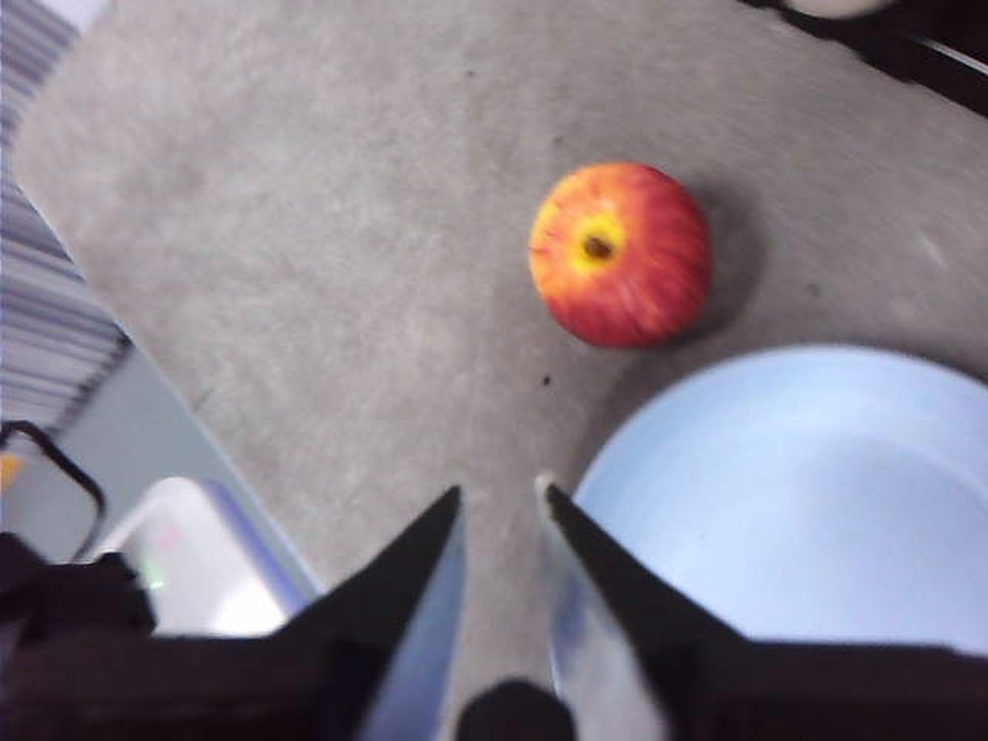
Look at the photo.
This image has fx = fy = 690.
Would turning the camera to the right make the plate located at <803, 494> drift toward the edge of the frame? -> No
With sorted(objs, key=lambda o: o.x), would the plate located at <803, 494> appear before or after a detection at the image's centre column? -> After
